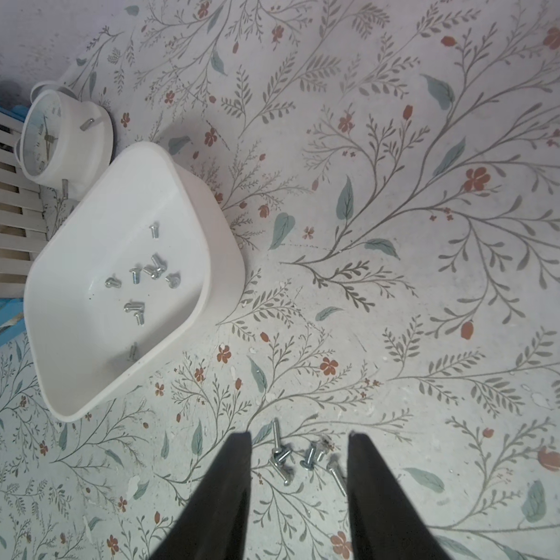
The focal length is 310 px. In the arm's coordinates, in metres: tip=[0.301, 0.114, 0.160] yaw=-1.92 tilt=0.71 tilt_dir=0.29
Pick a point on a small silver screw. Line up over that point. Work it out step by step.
Small silver screw: at (308, 459)
Going straight down, the gripper lands at: (393, 367)
Offset right in the picture: about -0.064 m
Offset up in the picture: about -0.072 m
Picture right, in the arm's axes = (cos(yaw), sin(yaw)) = (cos(-1.92), sin(-1.92)) = (-0.342, -0.940)
Picture up, in the arm's axes = (-sin(yaw), cos(yaw)) = (0.940, -0.342)
Move = offset right * picture right + offset up * picture up = -0.064 * (-0.342, -0.940) + (-0.072) * (0.940, -0.342) = (-0.046, 0.085) m
Target = tip + move = (0.301, 0.114) + (-0.046, 0.085) = (0.255, 0.199) m
Distance to move = sqrt((-0.046)^2 + 0.085^2) = 0.097 m
Lined up already (within 0.02 m)? 0.097 >= 0.02, so no
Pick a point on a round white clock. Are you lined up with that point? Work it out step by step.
Round white clock: at (63, 148)
Going straight down, the gripper lands at: (393, 367)
Offset right in the picture: about -0.335 m
Offset up in the picture: about 0.197 m
Picture right, in the arm's axes = (cos(yaw), sin(yaw)) = (cos(-1.92), sin(-1.92)) = (-0.342, -0.940)
Picture up, in the arm's axes = (-sin(yaw), cos(yaw)) = (0.940, -0.342)
Move = offset right * picture right + offset up * picture up = -0.335 * (-0.342, -0.940) + 0.197 * (0.940, -0.342) = (0.300, 0.248) m
Target = tip + move = (0.301, 0.114) + (0.300, 0.248) = (0.601, 0.362) m
Distance to move = sqrt(0.300^2 + 0.248^2) = 0.389 m
Lined up (within 0.02 m)? 0.389 >= 0.02, so no
